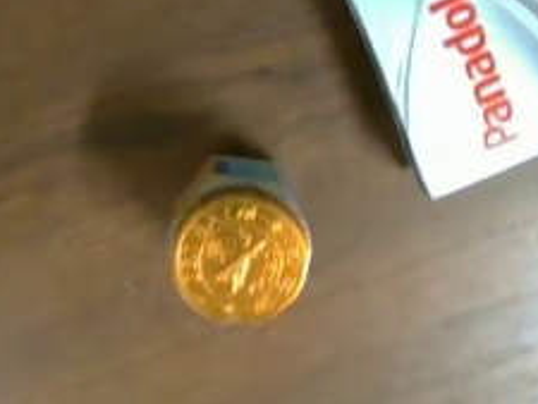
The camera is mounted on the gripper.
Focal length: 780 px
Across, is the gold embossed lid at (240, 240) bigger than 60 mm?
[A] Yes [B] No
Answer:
B
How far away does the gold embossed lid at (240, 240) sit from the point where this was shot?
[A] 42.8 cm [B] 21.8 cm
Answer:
B
